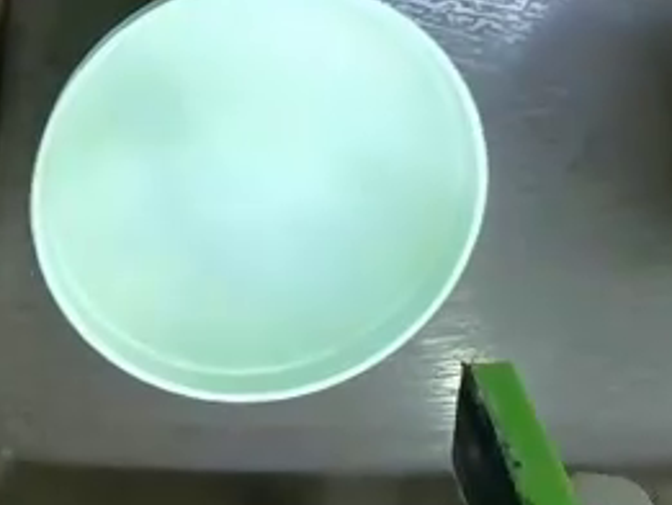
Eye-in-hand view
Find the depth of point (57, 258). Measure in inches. Around 8.8 inches.
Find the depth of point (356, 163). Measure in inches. Around 10.0 inches.
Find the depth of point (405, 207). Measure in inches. Around 10.0 inches.
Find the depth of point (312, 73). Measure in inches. Around 9.5 inches.
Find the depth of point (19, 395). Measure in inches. Around 11.7 inches.
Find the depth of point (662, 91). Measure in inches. Around 12.2 inches.
